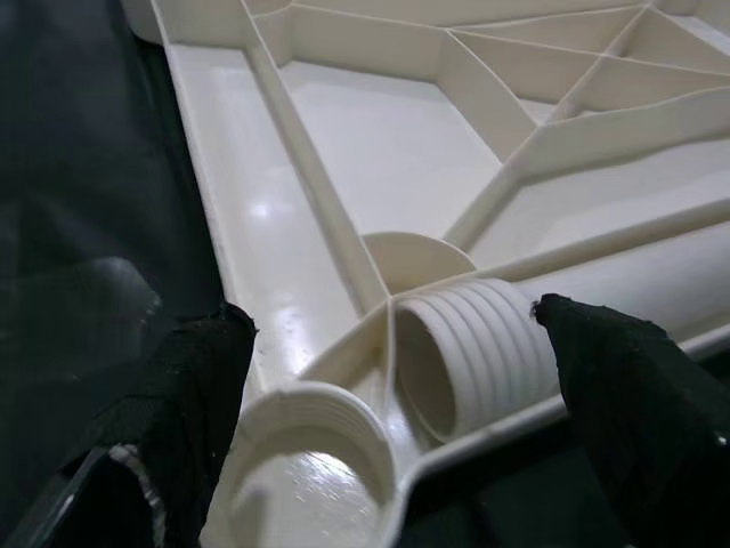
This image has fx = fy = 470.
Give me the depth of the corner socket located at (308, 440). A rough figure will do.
141 millimetres
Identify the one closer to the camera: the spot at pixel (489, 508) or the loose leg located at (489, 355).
the loose leg located at (489, 355)
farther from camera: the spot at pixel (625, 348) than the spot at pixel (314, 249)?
no
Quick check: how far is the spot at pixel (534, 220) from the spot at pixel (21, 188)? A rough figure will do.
279 millimetres
